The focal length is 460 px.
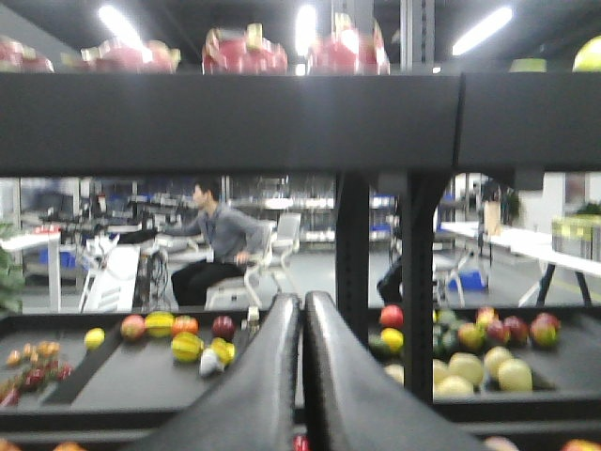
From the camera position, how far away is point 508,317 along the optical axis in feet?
4.721

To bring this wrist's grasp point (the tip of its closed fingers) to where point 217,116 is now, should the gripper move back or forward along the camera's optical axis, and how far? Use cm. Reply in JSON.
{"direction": "forward", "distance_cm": 26.8}

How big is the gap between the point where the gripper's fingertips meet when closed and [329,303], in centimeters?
1.7

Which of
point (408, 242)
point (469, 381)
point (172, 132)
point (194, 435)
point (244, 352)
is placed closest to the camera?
point (194, 435)

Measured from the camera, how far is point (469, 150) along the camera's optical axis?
0.413m

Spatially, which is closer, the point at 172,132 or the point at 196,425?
the point at 196,425

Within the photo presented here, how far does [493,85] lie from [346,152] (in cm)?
14.1

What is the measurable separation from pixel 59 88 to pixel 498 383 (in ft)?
3.478

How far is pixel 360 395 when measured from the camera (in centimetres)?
7.2

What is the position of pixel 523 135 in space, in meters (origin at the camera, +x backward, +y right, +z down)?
(-0.412, 0.195, -0.065)

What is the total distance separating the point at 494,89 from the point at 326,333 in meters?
0.374

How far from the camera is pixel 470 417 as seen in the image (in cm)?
90.6

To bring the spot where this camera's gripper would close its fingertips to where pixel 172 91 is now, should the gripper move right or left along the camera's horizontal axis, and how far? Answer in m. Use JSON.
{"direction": "left", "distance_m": 0.107}

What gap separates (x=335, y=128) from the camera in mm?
393

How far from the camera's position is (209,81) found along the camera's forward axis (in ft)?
1.275

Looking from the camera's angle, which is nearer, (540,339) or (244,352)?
(244,352)

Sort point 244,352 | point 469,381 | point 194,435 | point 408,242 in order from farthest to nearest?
point 469,381 → point 408,242 → point 244,352 → point 194,435

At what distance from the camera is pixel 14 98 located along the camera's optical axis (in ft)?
1.245

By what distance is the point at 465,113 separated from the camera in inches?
15.95

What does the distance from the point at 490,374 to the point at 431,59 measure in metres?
0.727

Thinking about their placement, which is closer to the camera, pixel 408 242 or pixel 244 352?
pixel 244 352

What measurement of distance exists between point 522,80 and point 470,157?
0.078 metres

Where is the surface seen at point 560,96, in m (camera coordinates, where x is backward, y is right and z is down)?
(-0.414, 0.228, -0.100)

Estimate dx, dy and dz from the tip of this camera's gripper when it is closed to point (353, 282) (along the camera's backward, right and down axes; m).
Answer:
(-0.755, 0.099, 0.107)

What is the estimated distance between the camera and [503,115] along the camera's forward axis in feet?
1.340

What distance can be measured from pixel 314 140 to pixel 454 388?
78.6 cm

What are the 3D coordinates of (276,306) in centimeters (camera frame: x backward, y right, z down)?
(-10.3, -0.5, 2.2)
